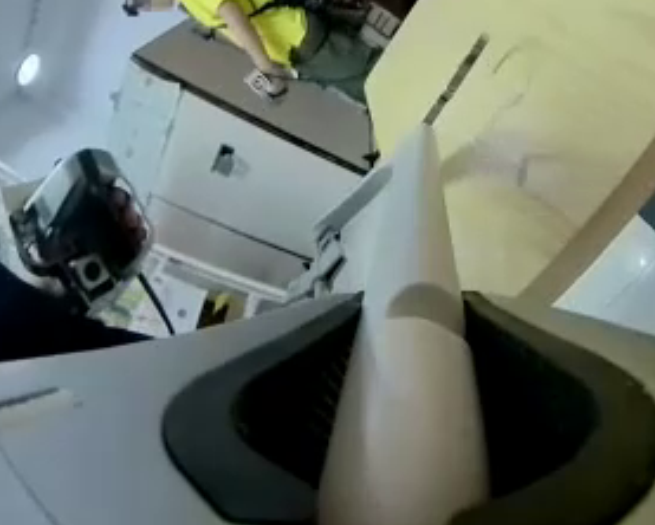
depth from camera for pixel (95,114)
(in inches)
About 216.2 in.
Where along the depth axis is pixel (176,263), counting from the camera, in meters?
About 1.678 m.
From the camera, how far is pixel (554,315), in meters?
About 0.089 m.
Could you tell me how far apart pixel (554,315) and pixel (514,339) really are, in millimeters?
About 16 mm.
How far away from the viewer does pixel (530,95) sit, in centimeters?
About 20.7 cm.
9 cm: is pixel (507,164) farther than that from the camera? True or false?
True.
